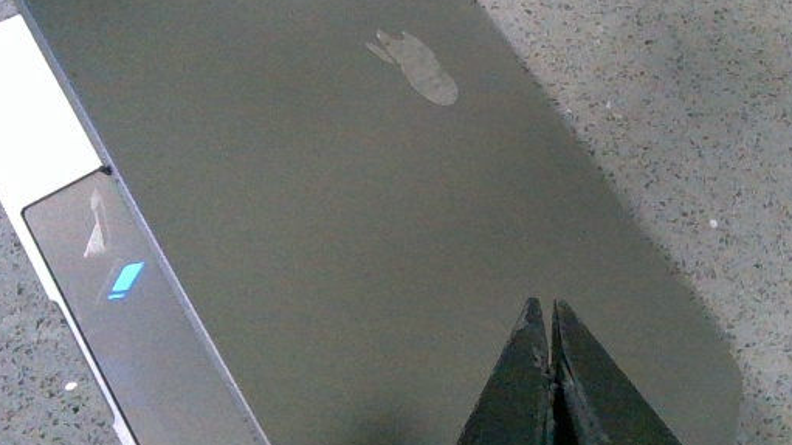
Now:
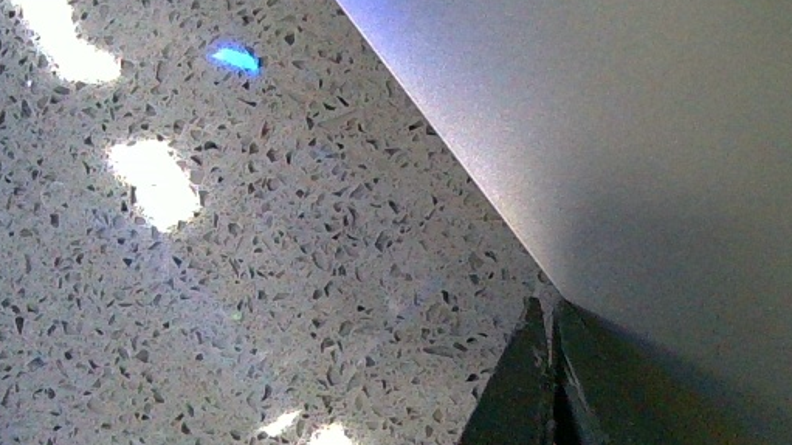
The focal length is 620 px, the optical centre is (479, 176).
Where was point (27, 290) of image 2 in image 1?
out of view
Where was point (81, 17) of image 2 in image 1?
out of view
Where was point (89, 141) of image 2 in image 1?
out of view
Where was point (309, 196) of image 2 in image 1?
out of view
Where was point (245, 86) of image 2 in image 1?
[41, 436]
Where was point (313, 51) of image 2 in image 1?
[87, 419]
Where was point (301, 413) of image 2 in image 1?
out of view
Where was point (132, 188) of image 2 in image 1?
out of view
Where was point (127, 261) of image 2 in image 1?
out of view
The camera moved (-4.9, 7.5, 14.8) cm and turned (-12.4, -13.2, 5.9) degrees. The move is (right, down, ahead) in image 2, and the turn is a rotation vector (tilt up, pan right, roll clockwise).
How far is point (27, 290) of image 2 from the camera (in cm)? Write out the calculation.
Match in image 1: out of view, so can't triangulate
Depth by eye ≈ 13.4 cm
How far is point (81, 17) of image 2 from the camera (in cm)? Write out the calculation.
Match in image 1: out of view, so can't triangulate
Depth by eye ≈ 13.8 cm
